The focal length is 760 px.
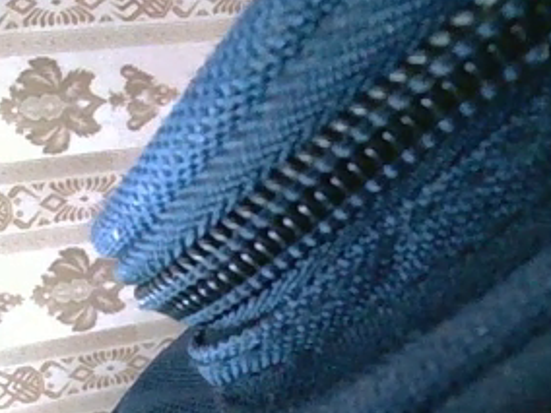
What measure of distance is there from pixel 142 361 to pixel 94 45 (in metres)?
0.250

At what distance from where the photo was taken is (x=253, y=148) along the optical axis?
6.2 centimetres

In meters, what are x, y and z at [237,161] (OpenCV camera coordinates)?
(-0.003, -0.004, 0.063)

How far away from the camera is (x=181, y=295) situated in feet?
0.233

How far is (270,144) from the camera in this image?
0.062 metres

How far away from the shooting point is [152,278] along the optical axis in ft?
0.234

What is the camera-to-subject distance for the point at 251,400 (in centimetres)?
6.8

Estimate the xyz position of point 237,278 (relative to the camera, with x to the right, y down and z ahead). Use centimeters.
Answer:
(-0.3, 0.7, 6.8)

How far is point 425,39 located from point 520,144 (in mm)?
11

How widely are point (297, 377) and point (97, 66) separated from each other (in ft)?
1.719

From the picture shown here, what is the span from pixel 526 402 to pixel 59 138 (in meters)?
0.544

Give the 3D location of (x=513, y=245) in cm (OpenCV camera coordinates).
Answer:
(1.8, 0.3, 5.7)

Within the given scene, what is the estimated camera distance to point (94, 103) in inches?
22.22

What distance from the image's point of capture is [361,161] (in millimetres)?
61

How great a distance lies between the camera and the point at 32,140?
0.555 meters

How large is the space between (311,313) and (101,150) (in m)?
0.527

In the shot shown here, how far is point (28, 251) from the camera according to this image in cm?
56.9
